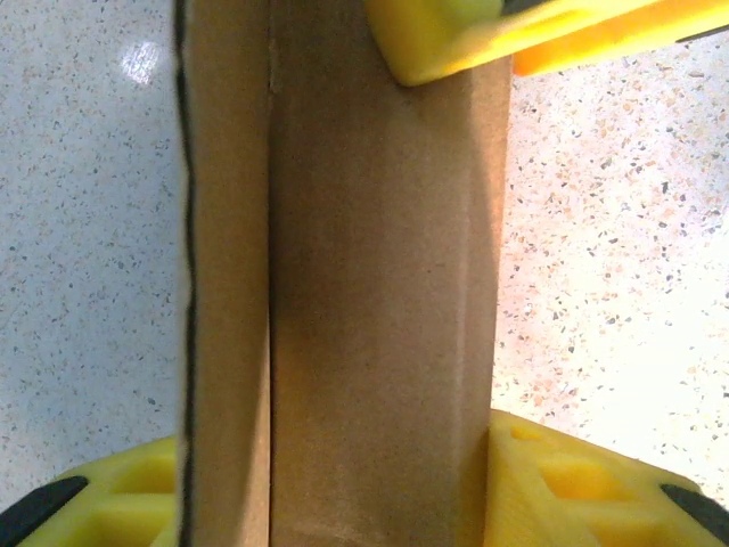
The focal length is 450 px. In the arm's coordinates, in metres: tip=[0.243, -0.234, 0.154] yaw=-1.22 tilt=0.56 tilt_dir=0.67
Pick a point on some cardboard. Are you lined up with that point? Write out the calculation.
Cardboard: pixel (381, 171)
Spot straight below the gripper: (370, 435)
Offset right in the image ~ 0.006 m
Offset up in the image ~ 0.051 m
Image right, in the arm's axes = (cos(yaw), sin(yaw)) = (cos(-1.22), sin(-1.22)) = (0.344, -0.939)
Image up, in the arm's axes = (-sin(yaw), cos(yaw)) = (0.939, 0.344)
Move = offset right * image right + offset up * image up = 0.006 * (0.344, -0.939) + 0.051 * (0.939, 0.344) = (0.050, 0.012) m
Goal = tip + move = (0.243, -0.234) + (0.050, 0.012) = (0.293, -0.222) m
Distance to move = sqrt(0.050**2 + 0.012**2) = 0.051 m
Lined up (within 0.02 m)? 0.051 >= 0.02, so no
